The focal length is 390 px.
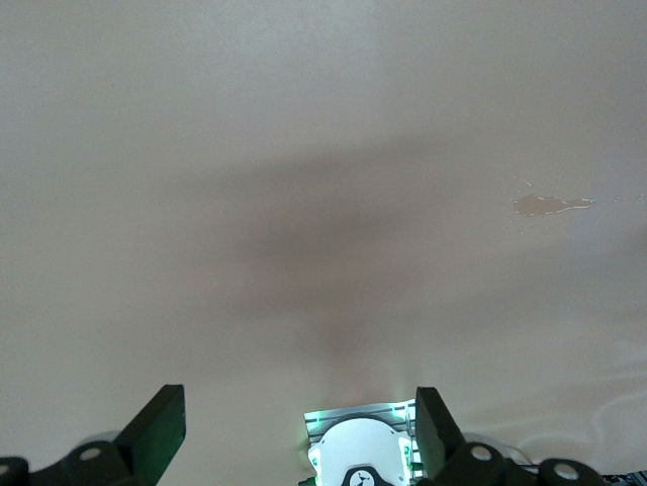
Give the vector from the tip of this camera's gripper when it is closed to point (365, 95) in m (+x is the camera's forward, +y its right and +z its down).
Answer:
(0.309, 0.057, -0.246)

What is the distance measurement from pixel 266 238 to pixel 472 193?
0.947 feet

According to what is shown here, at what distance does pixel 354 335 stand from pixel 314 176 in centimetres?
26.3

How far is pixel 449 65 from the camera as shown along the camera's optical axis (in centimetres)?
46.2

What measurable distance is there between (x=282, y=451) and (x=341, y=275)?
1.272 feet

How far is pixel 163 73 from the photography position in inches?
17.88

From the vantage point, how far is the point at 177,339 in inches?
24.14

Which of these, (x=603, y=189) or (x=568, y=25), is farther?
(x=603, y=189)

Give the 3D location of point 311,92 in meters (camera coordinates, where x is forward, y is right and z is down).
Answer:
(0.470, -0.018, -0.186)

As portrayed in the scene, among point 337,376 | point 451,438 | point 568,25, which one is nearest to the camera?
point 451,438

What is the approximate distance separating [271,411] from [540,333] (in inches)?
18.57

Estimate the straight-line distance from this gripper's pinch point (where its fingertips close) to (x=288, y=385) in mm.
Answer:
528

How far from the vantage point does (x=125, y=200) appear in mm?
517

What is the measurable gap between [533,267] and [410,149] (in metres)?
0.266

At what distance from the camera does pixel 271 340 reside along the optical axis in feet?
2.036

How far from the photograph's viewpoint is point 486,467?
3.87 inches

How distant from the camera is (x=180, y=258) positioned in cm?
55.5

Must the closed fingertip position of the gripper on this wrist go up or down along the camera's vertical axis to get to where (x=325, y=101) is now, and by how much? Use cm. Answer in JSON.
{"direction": "up", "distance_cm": 23.9}

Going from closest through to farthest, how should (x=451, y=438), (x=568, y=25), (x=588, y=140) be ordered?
(x=451, y=438) → (x=568, y=25) → (x=588, y=140)

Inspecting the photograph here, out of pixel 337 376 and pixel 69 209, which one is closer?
pixel 69 209

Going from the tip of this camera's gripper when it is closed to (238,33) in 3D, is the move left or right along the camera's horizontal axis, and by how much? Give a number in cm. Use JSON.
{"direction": "left", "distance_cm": 9.0}

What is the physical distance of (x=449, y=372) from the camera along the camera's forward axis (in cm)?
66.1

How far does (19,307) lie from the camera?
1.892ft

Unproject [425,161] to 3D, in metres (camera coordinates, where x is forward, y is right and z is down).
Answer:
(0.509, 0.128, -0.112)

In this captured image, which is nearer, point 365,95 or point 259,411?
point 365,95

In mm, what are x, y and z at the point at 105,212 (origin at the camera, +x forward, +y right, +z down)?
(522, -296, -47)

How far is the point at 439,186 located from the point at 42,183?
519 mm
